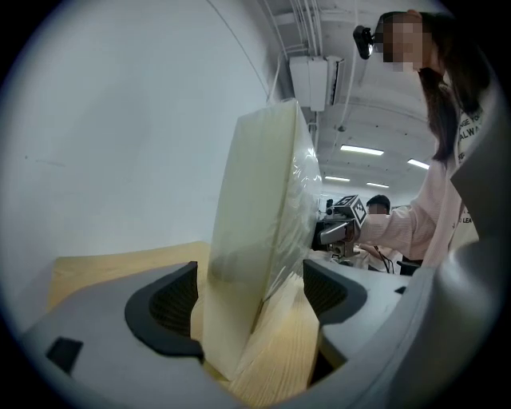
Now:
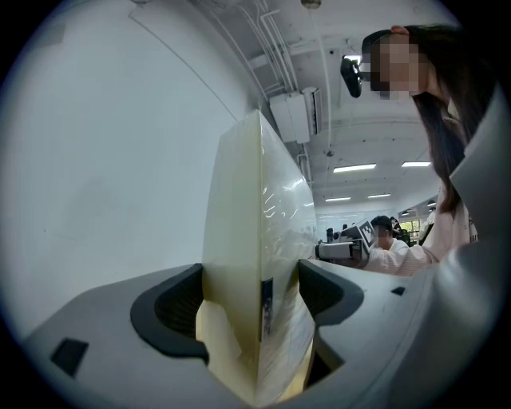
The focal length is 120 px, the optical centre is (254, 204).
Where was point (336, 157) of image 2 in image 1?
[346, 135]
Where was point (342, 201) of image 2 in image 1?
[341, 182]
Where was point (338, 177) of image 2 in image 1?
[343, 156]
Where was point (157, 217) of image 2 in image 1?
[164, 148]
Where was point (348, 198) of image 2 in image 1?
[347, 180]
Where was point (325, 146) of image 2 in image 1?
[338, 121]
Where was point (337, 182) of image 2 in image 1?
[340, 161]
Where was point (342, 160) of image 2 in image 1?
[352, 139]
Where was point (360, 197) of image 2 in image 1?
[359, 182]
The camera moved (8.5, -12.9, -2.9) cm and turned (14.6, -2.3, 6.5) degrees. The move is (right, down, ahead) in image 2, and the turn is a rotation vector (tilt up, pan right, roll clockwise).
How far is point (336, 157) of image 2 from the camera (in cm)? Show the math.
In image 1: (346, 135)
Lens distortion: too large to triangulate
Depth by eye ≈ 314.6 cm
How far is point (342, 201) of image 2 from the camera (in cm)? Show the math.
In image 1: (341, 182)
Lens distortion: too large to triangulate
Depth by eye ≈ 489.2 cm
